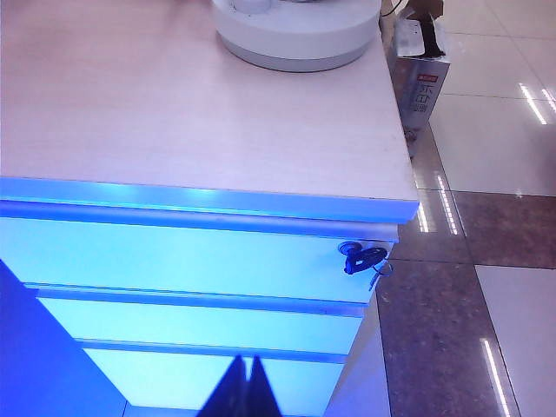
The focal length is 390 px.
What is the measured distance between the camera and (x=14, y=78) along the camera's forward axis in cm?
42.6

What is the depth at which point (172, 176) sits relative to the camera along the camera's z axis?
34.1 cm

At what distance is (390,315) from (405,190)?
830 mm

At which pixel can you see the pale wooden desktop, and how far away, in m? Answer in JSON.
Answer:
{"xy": [173, 105], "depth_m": 0.406}

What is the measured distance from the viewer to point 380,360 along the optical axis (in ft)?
3.287

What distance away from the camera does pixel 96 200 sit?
0.347 meters

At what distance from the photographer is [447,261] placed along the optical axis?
1207mm

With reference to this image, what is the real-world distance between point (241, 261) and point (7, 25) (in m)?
0.434

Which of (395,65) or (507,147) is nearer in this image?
(395,65)

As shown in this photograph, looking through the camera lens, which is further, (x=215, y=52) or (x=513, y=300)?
(x=513, y=300)

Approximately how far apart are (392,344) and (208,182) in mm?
867

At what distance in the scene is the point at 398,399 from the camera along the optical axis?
37.43 inches

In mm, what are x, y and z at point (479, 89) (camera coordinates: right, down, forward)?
(902, -540, 1830)

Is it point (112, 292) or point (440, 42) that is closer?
point (112, 292)

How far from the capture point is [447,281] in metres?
1.161

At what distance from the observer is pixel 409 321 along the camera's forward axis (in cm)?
107.6

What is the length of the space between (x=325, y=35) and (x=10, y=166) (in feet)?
1.070

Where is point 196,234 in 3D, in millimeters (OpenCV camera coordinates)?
(-84, 27, 385)
